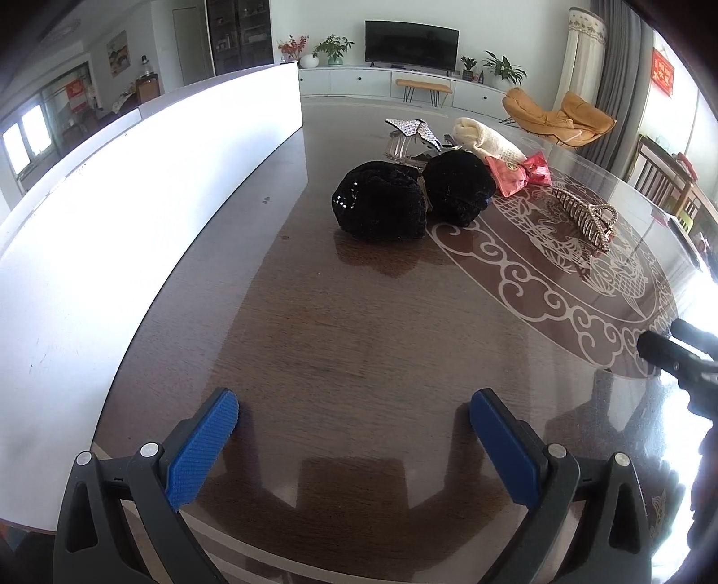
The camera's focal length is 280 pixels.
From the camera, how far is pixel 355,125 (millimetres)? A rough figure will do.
The depth is 328 millimeters.
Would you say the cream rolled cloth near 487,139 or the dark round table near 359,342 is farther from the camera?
The cream rolled cloth is more distant.
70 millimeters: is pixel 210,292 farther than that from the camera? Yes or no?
yes
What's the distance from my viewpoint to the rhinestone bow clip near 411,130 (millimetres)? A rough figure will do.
Looks like 180 millimeters.
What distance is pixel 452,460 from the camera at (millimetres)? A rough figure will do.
Looks like 98 millimeters.
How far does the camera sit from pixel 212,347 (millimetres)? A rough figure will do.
About 132 millimeters.
